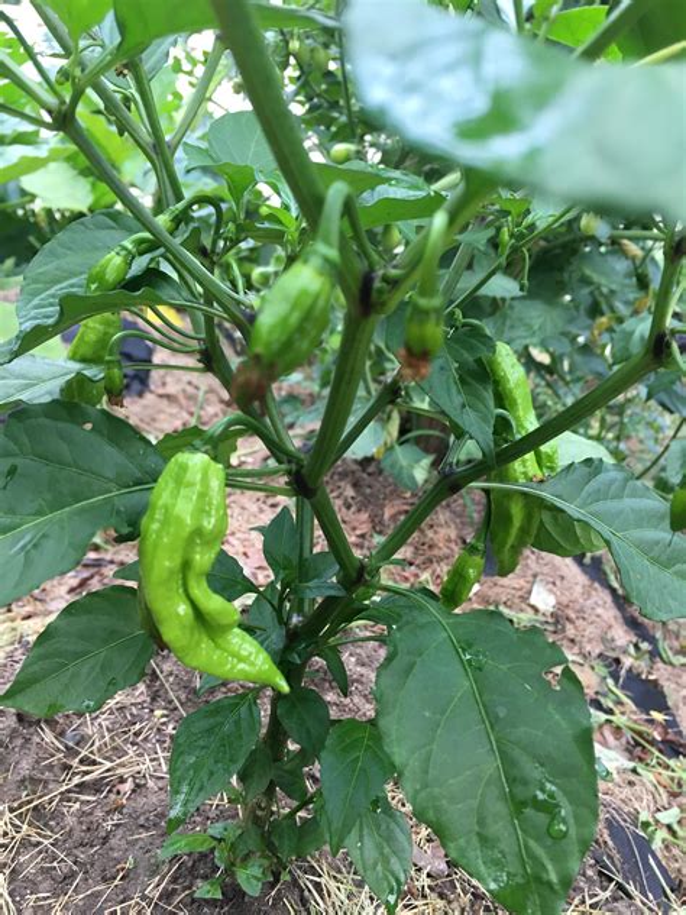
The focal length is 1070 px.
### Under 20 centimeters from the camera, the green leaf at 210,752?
No

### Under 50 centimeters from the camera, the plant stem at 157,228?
Yes

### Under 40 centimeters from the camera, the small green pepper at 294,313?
Yes

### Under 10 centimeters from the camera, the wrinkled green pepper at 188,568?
No

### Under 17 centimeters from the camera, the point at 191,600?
No

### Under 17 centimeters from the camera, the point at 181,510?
No

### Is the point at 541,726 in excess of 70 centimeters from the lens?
No

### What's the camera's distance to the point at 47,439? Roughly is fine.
34 centimeters

